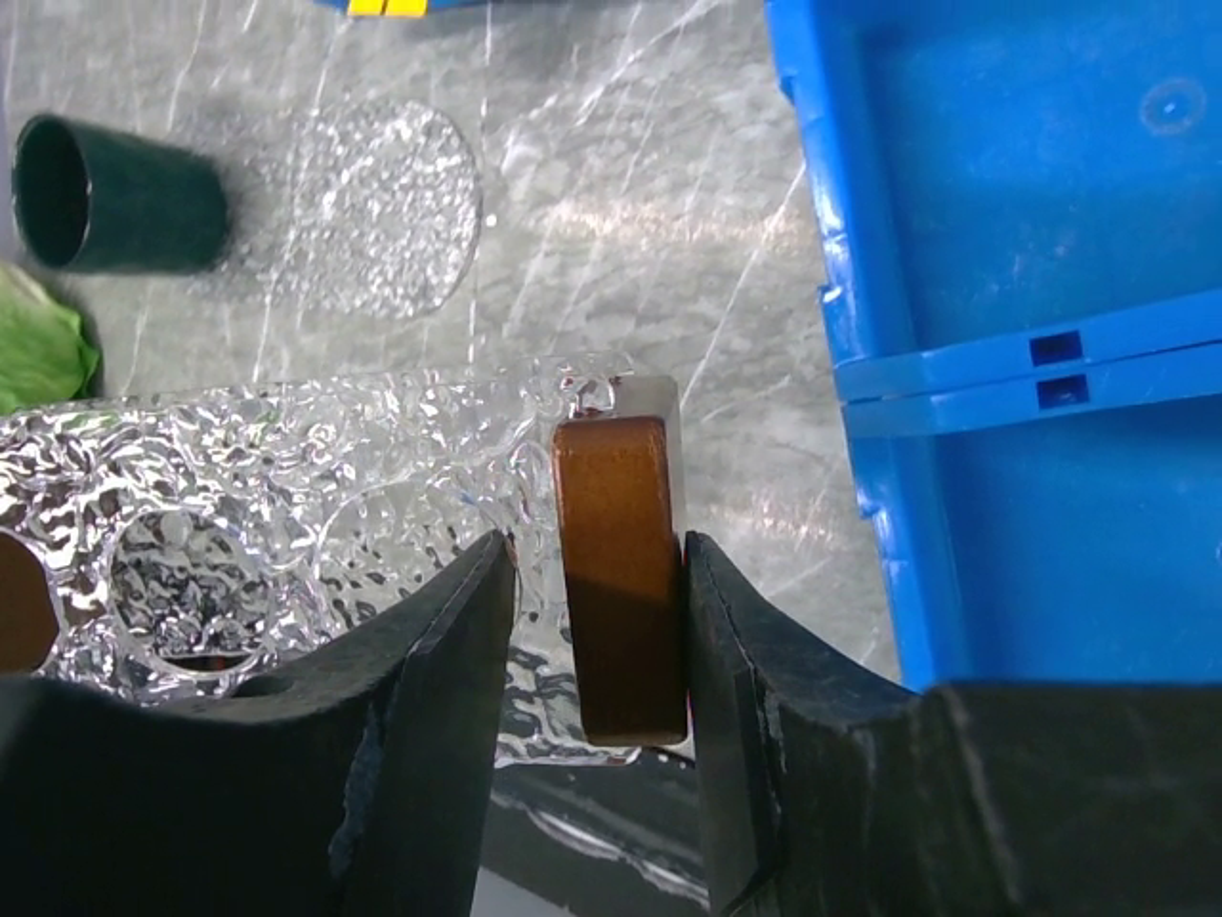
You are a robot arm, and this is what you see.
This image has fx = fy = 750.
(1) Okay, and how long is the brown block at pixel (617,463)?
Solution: 5.8 cm.
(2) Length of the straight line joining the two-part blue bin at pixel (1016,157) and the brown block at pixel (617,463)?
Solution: 23.3 cm.
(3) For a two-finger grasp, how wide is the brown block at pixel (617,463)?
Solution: 2.0 cm.
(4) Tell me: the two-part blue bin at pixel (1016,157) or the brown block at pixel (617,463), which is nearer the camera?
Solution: The brown block.
